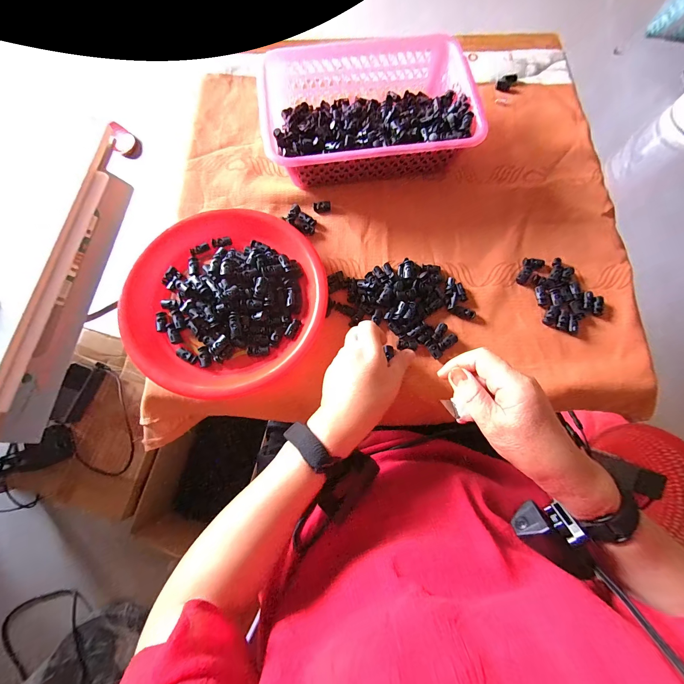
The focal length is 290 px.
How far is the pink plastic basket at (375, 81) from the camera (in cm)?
45.0
